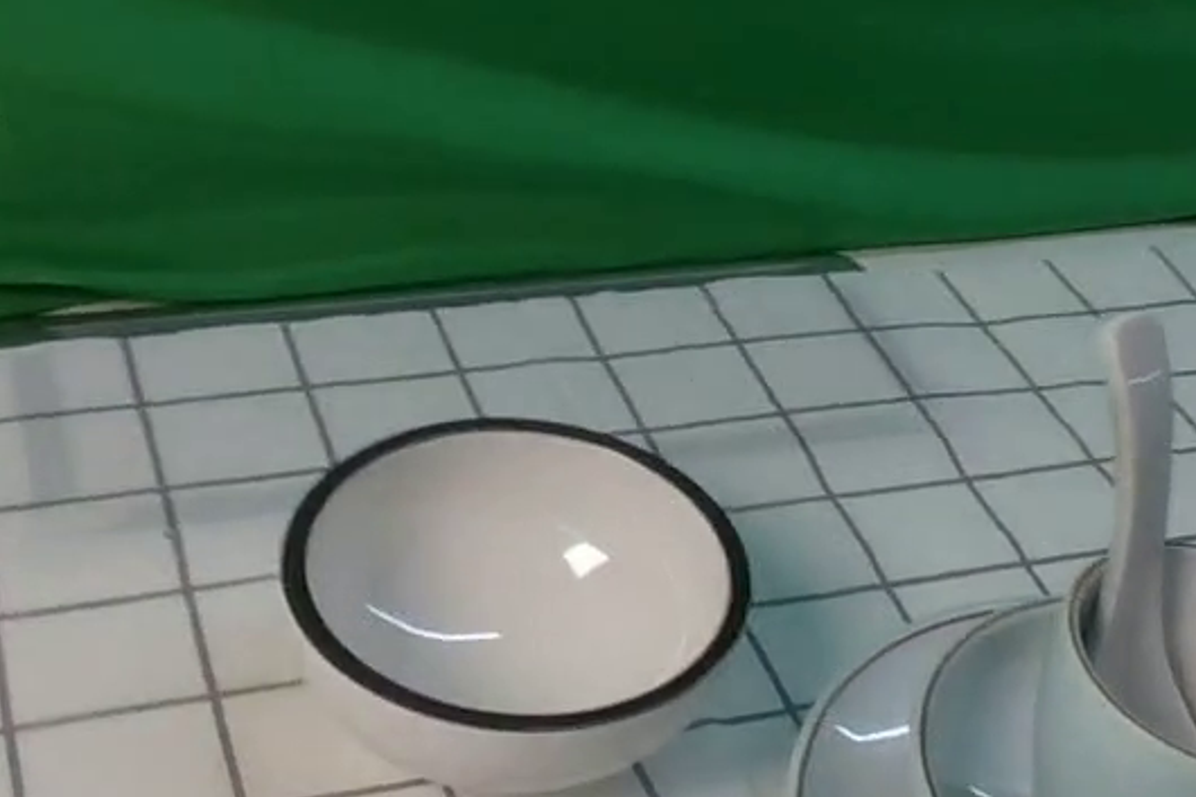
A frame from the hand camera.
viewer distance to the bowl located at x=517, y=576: 52.8 cm
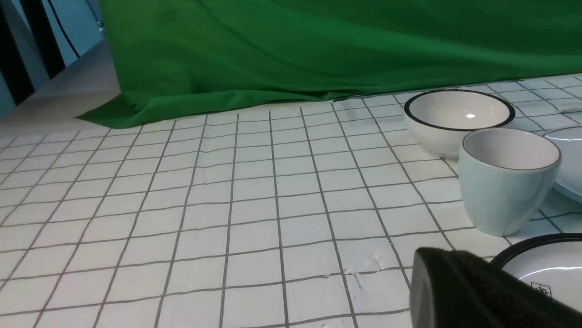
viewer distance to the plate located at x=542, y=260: 31.0 cm
